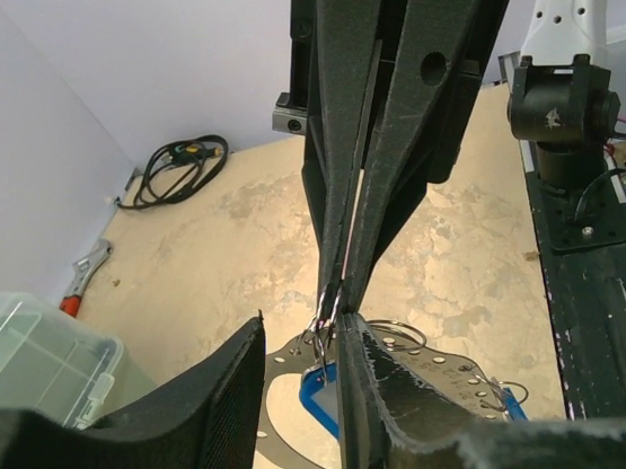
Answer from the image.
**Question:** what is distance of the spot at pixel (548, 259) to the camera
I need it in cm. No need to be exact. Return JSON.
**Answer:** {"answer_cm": 47}

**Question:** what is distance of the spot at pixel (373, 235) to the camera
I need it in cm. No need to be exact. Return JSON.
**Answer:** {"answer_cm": 15}

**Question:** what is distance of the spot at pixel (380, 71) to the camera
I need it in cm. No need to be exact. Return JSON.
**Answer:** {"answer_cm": 15}

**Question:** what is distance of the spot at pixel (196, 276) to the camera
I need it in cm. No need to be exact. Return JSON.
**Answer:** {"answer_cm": 68}

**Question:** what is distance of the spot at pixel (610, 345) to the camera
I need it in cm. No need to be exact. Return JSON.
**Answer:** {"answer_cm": 39}

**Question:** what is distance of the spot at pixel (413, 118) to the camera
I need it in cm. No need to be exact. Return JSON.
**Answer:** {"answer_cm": 14}

